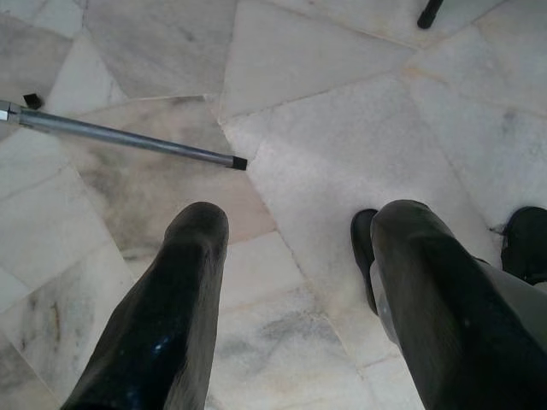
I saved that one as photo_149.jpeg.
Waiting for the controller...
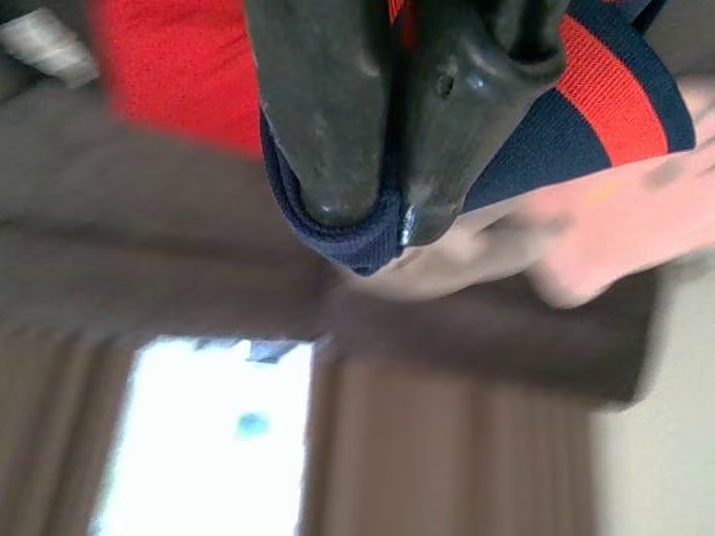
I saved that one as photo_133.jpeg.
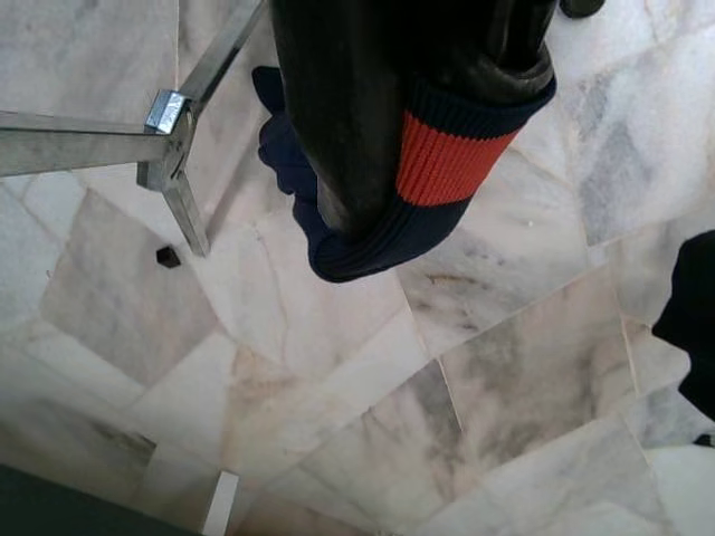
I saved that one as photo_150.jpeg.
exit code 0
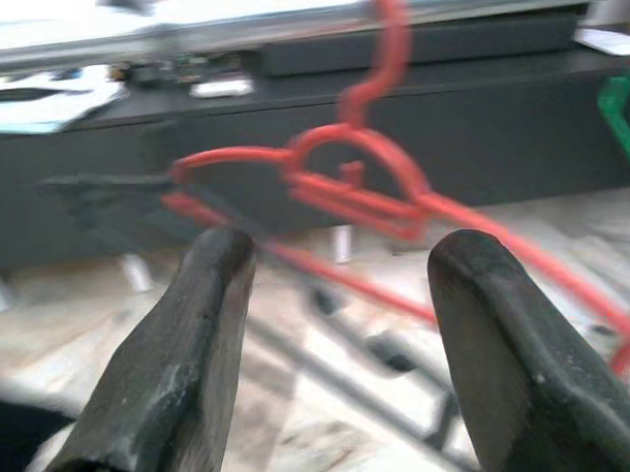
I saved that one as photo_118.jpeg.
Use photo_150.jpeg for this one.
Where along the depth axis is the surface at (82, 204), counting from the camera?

66.7 centimeters

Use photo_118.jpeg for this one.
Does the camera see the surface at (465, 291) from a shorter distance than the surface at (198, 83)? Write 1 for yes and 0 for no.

1

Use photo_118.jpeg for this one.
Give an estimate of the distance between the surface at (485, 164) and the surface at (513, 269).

98.6 centimeters

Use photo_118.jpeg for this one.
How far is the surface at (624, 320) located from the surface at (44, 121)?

90.4 centimeters

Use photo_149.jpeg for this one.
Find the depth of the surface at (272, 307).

61.8 centimeters

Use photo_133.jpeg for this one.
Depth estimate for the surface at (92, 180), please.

92.6 centimeters

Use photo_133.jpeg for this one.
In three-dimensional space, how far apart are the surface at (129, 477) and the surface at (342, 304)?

72.2 centimeters

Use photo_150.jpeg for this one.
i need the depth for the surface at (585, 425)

85.3 centimeters

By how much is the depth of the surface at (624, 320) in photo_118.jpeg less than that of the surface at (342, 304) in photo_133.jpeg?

85.7 centimeters

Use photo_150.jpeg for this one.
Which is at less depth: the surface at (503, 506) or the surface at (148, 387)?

the surface at (148, 387)

